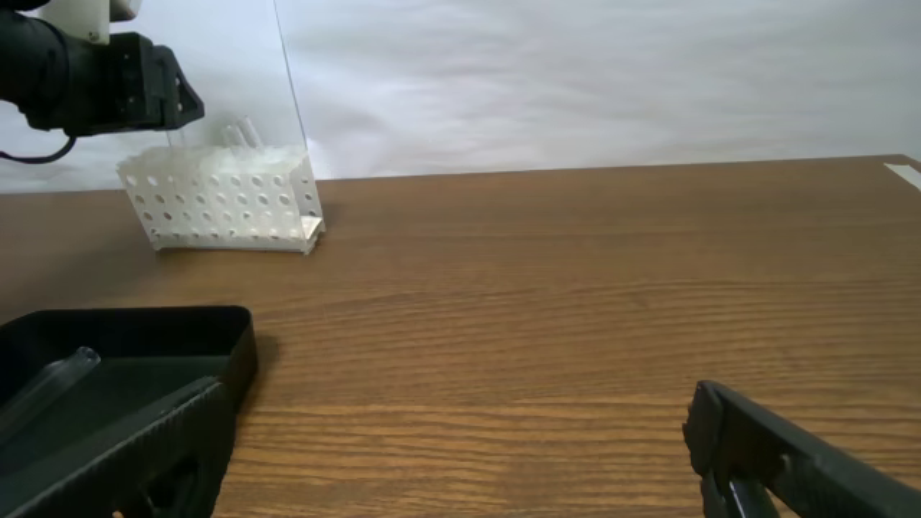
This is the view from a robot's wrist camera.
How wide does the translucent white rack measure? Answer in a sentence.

A gripper closing on the translucent white rack needs an opening of about 10.1 centimeters.

